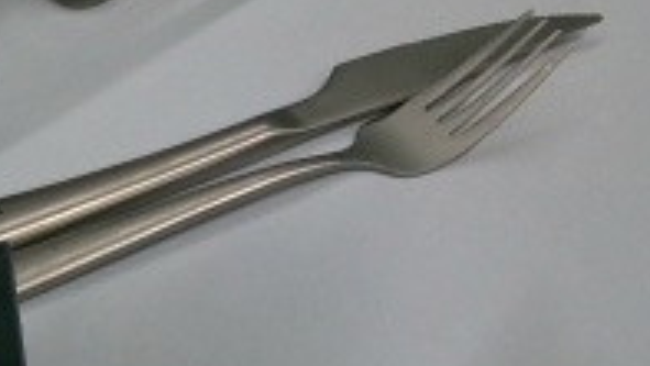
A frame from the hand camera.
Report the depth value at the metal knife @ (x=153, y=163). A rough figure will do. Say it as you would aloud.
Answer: eighteen centimetres
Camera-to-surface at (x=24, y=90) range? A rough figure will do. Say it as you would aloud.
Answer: nineteen centimetres
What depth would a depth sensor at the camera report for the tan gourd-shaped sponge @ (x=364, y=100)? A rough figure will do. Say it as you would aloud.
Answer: not in frame
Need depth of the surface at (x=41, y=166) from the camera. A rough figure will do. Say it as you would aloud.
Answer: eighteen centimetres
